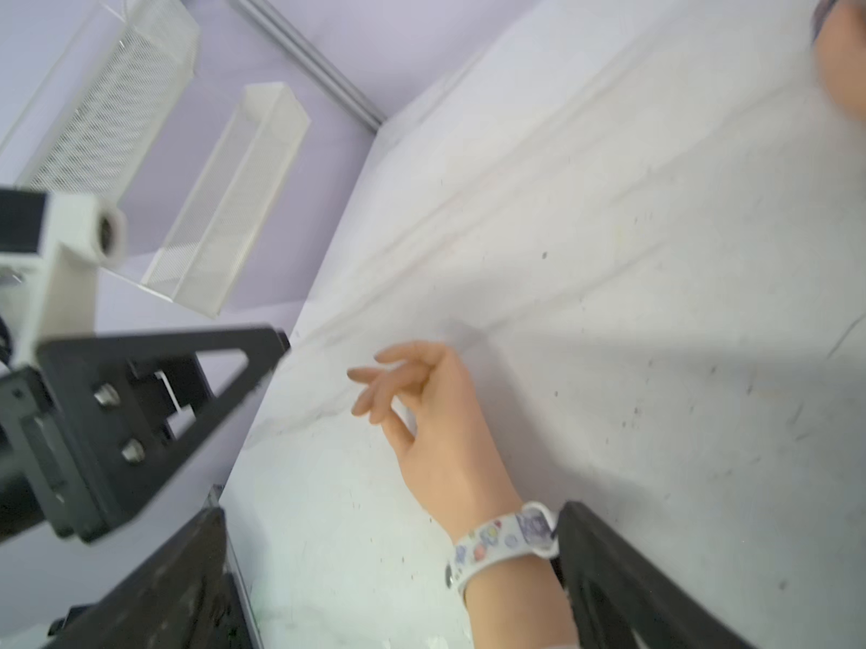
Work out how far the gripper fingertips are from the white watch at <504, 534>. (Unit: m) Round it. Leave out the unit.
0.10

